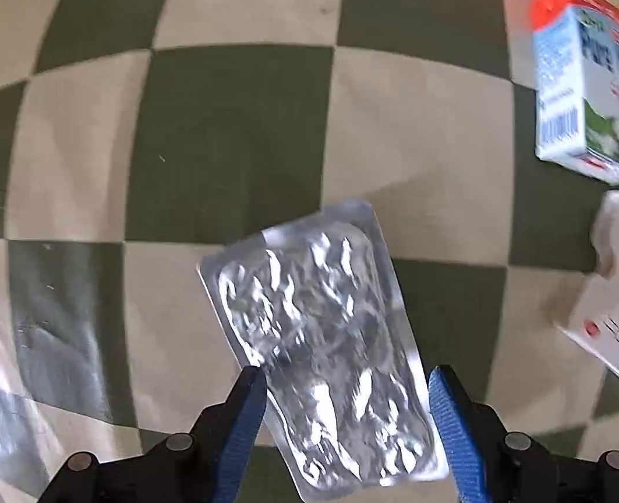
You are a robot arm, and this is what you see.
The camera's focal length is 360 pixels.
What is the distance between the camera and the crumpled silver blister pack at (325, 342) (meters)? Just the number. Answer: 0.141
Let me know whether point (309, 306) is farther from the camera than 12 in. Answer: No
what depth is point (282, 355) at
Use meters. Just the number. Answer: 0.141
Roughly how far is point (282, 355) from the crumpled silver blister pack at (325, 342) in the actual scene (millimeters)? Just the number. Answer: 19
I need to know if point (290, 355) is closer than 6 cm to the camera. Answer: No
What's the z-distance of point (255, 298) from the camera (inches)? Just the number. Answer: 5.7
